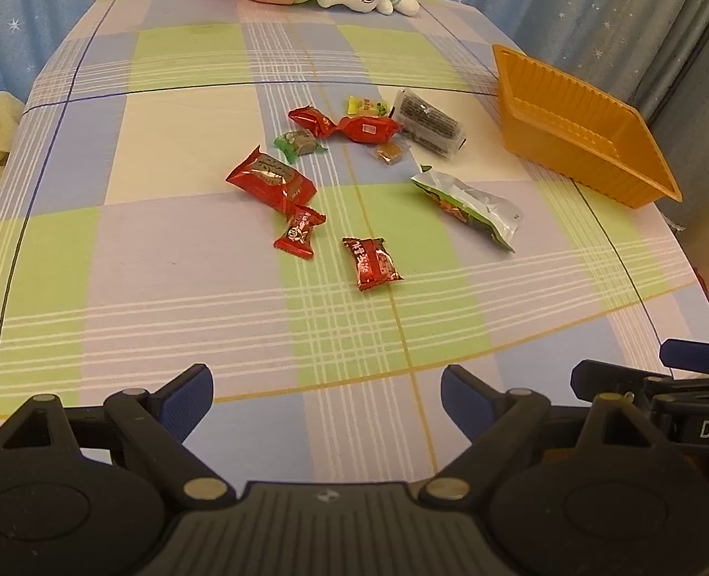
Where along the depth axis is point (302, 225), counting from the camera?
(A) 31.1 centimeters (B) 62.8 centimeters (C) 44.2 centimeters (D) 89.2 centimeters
(A) 31.1 centimeters

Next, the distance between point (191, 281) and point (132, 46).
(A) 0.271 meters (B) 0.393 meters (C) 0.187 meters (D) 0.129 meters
(B) 0.393 meters

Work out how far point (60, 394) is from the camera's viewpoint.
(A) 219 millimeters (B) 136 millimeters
(A) 219 millimeters

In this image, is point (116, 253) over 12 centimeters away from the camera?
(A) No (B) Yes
(B) Yes

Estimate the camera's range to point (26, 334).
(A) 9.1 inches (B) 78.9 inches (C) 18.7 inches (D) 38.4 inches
(A) 9.1 inches

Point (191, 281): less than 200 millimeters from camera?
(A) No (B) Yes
(A) No

